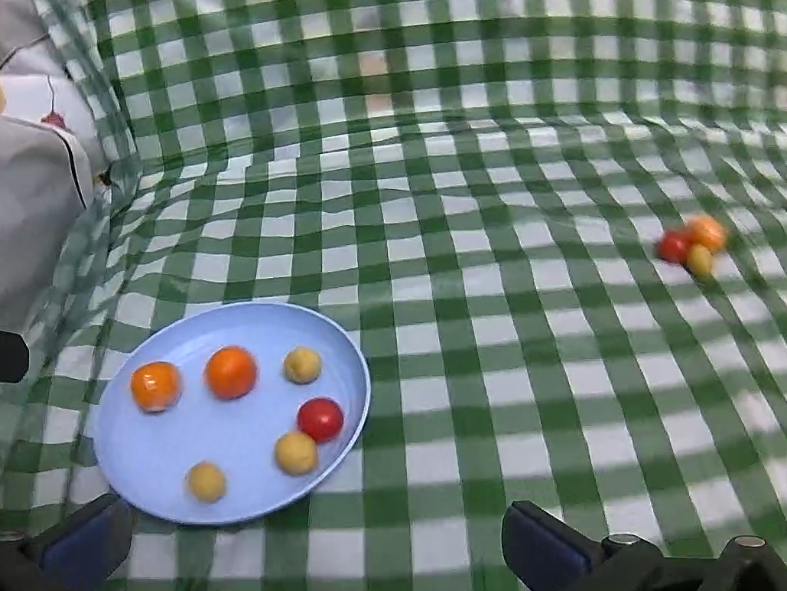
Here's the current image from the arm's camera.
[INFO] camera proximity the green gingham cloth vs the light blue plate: light blue plate
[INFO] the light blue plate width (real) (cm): 20
